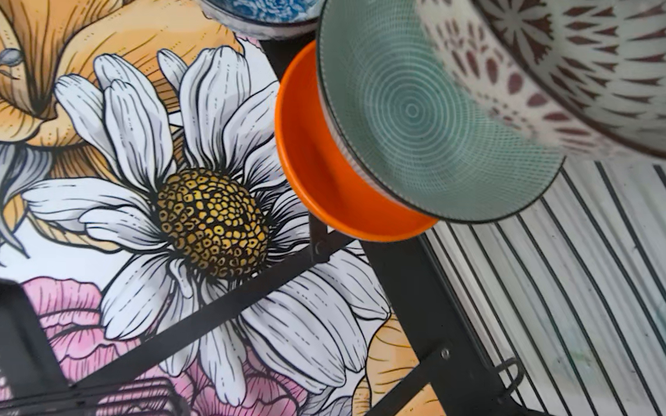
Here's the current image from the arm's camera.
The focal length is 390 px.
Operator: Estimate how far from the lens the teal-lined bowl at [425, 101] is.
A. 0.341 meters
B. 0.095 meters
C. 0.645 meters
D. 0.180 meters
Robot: D
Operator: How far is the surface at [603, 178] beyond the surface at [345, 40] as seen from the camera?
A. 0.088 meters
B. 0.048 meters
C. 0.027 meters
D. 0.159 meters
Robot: C
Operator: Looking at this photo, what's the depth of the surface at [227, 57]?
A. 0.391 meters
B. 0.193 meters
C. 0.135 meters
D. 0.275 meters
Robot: A
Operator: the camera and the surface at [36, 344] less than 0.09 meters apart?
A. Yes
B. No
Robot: B
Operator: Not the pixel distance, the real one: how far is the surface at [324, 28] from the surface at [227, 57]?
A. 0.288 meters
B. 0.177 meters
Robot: A
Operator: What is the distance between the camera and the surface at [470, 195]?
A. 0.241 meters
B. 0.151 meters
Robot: B
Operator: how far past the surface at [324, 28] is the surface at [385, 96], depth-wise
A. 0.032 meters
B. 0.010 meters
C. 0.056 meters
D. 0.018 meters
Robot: A
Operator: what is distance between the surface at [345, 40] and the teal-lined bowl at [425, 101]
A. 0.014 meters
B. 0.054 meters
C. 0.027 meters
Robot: B
